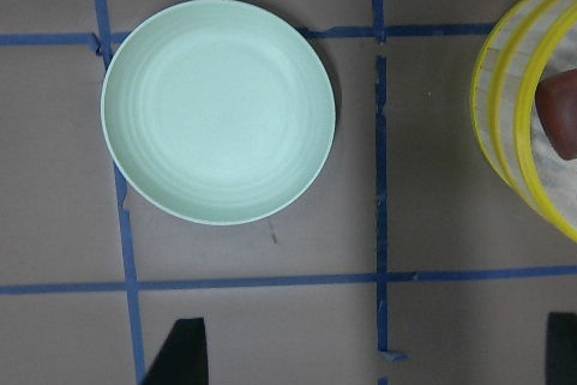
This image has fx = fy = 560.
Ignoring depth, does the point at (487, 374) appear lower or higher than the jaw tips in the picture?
lower
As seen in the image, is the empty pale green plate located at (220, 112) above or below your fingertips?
above
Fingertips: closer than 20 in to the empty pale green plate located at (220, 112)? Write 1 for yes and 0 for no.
1
